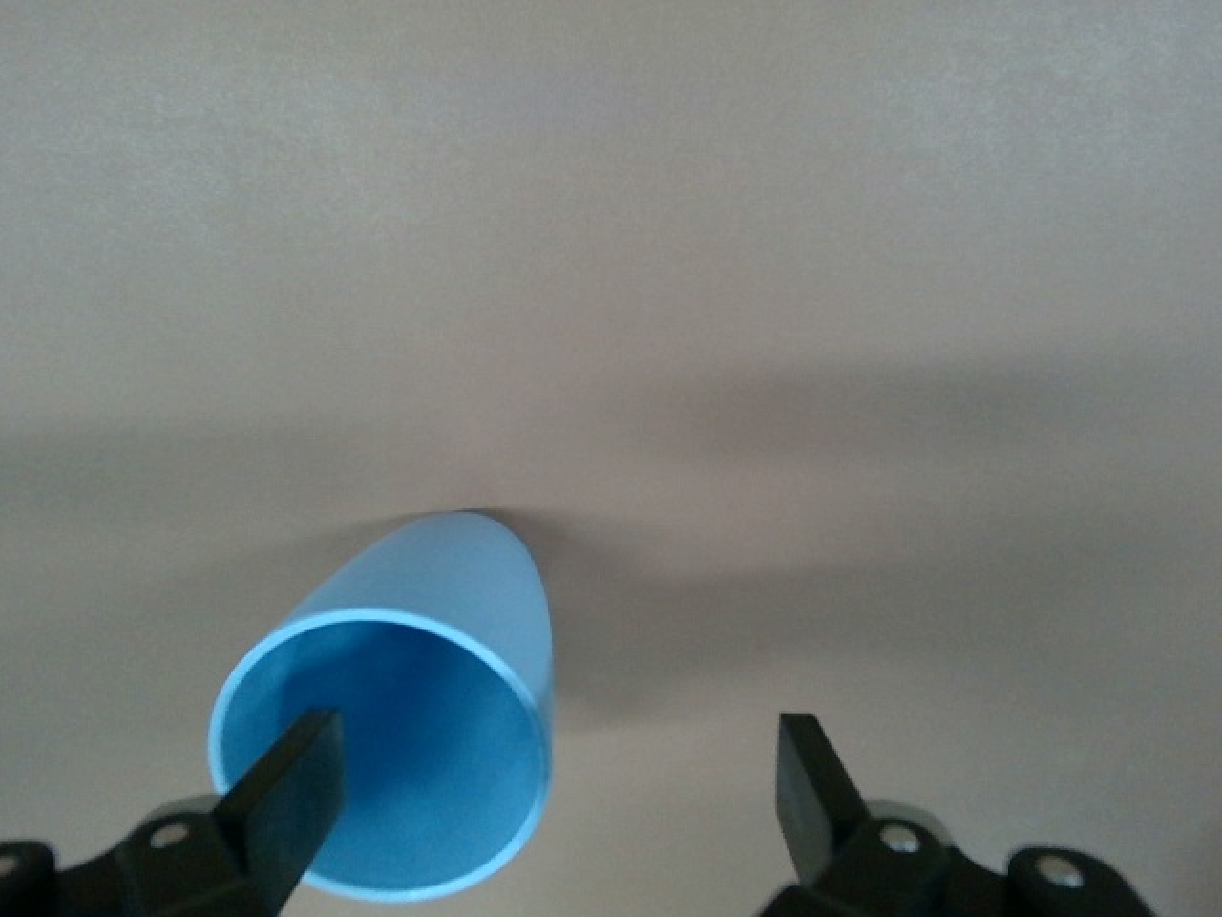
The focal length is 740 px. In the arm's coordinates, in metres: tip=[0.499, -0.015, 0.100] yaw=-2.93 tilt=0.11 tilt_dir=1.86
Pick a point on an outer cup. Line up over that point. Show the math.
Outer cup: pixel (443, 816)
Where the gripper would land: (580, 561)
Gap right in the image ≈ -0.034 m
Gap up in the image ≈ -0.041 m
Image right, in the arm's axes = (cos(yaw), sin(yaw)) = (cos(-2.93), sin(-2.93)) = (-0.978, -0.210)
Image up, in the arm's axes = (-sin(yaw), cos(yaw)) = (0.210, -0.978)
Move = gap right · image right + gap up · image up = -0.034 · (-0.978, -0.210) + (-0.041) · (0.210, -0.978) = (0.025, 0.047) m
Target = tip + move = (0.499, -0.015) + (0.025, 0.047) = (0.524, 0.032) m
Distance to move = √(0.025² + 0.047²) = 0.053 m
Already lined up (within 0.02 m)? 0.053 ≥ 0.02, so no
